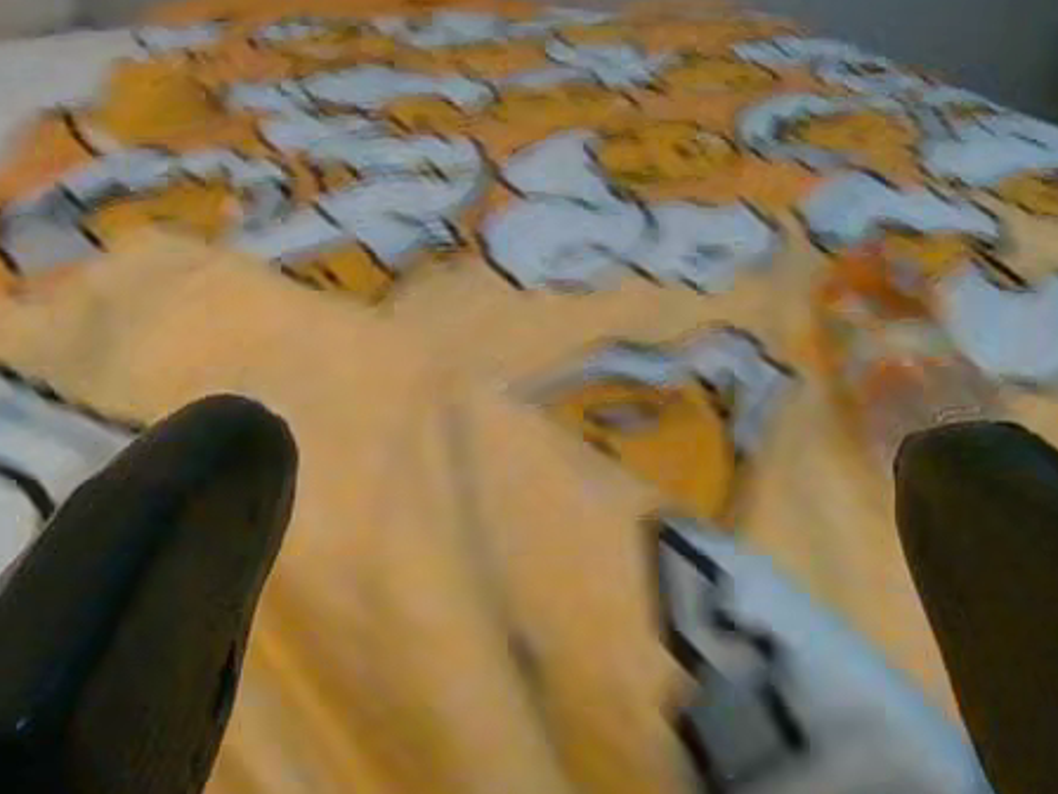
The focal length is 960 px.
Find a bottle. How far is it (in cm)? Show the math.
Pixel: (898, 376)
Edge pixels: (831, 388), (939, 324)
Span in pixels = √((939 - 831)² + (388 - 324)²) = 126 px
Physical span ≈ 5.0 cm
Depth = focal length × physical span / span in pixels = 960 × 5.0 / 126 = 38.1 cm
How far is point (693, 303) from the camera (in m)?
0.475
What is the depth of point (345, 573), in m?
0.278
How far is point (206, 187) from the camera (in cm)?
65.7
